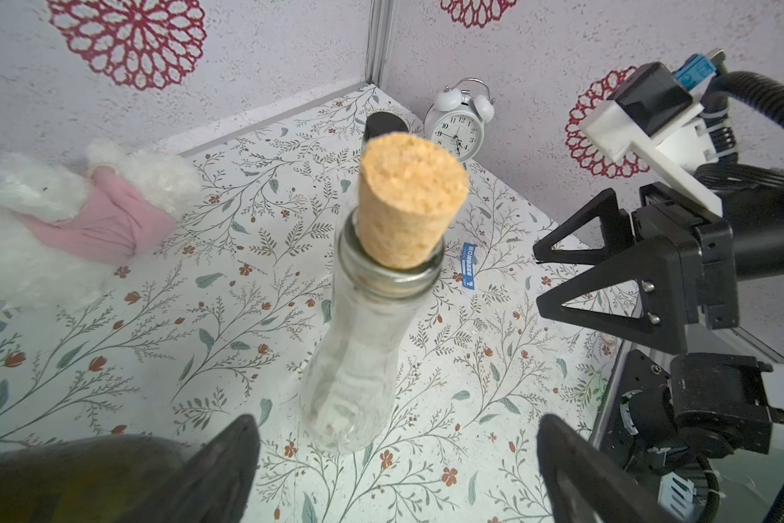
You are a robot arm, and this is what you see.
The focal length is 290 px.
Say whether the plush toy is less than 20 cm from the pincer tips.
[A] No
[B] Yes
[A]
Am I, at my fingertips, closer than 90 cm to the blue label seen at x=468, y=250?
[A] Yes
[B] No
[A]
